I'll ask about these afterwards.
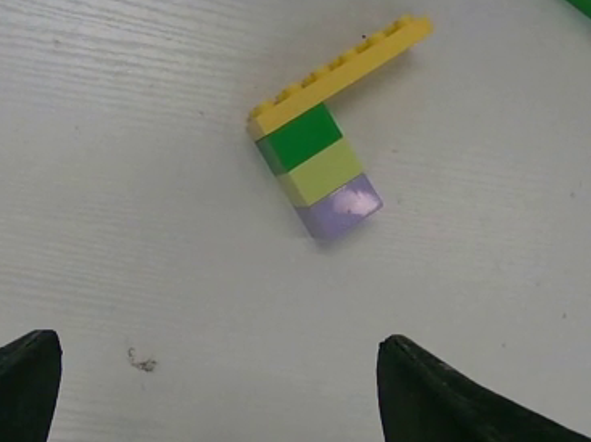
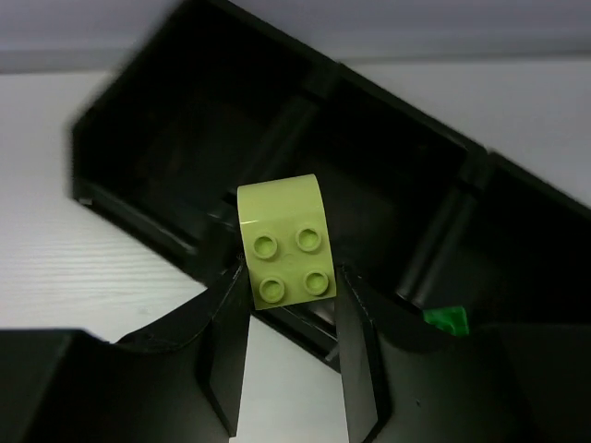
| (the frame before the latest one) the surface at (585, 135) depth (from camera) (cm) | 36.2 |
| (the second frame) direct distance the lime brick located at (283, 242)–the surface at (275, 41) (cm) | 18.5 |
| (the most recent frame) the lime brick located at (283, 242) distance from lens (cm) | 13.0 |
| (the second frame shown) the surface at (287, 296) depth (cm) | 13.2 |
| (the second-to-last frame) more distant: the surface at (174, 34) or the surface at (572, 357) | surface at (572, 357) |
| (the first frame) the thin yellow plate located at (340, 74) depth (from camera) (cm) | 29.9 |
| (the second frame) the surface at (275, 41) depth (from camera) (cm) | 25.7 |
